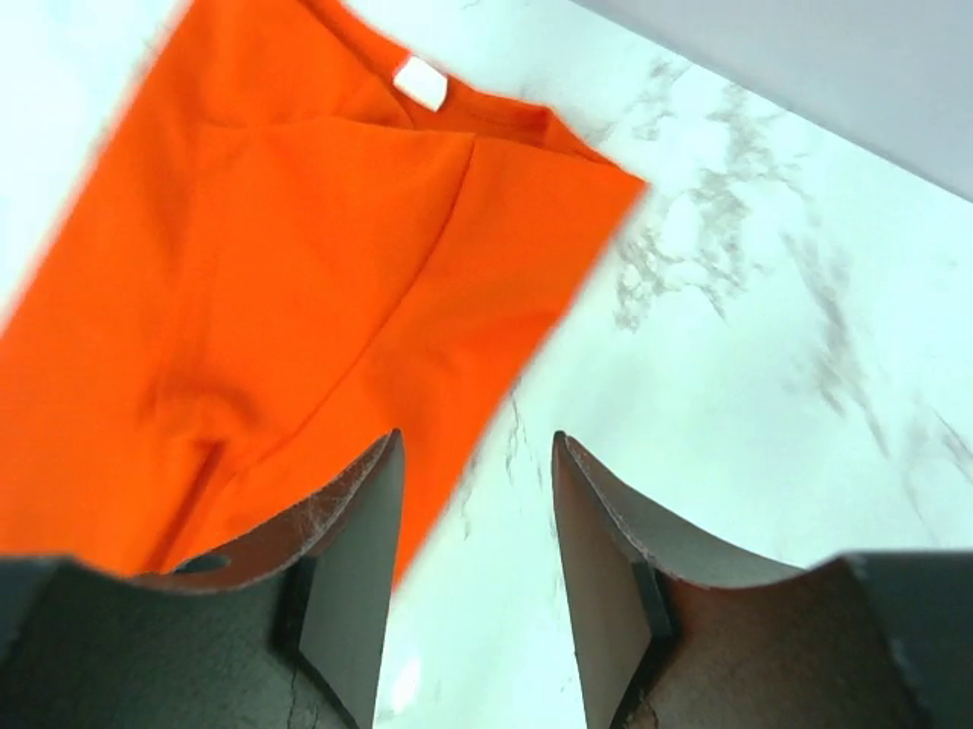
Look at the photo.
The distance from the camera to the orange cloth seen at (x=301, y=265) comes out to 27 cm.
For the fingers to line up with the orange cloth seen at (x=301, y=265), the hand should shift 8 cm left.
